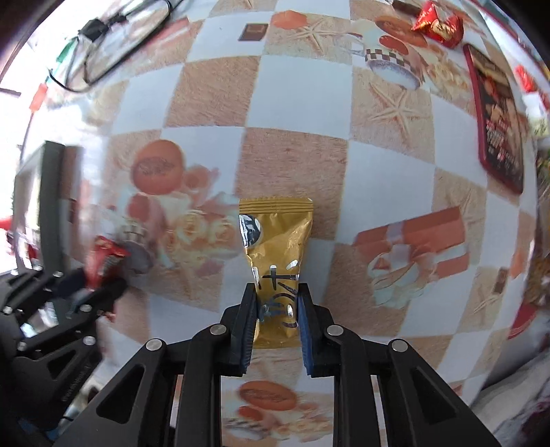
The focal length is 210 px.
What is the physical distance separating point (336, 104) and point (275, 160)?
75 millimetres

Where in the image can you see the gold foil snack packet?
(277, 265)

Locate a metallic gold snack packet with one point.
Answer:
(277, 248)

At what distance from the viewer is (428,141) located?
0.485ft

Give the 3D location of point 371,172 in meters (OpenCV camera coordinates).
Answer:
(0.078, -0.052, 0.158)

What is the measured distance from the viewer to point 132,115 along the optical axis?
6.76 inches

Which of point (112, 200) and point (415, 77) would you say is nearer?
point (415, 77)

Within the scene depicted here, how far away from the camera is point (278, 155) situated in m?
0.164

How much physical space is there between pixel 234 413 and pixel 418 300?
0.258m

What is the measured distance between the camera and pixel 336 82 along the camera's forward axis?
0.151m

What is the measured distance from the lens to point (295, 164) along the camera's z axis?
0.539 feet

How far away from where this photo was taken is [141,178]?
0.178 metres

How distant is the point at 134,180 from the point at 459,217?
0.332 meters

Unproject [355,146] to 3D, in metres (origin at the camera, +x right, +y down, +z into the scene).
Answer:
(0.065, -0.073, 0.157)

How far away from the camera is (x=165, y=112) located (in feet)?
0.552

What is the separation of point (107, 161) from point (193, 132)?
12.3 cm

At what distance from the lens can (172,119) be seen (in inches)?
6.64
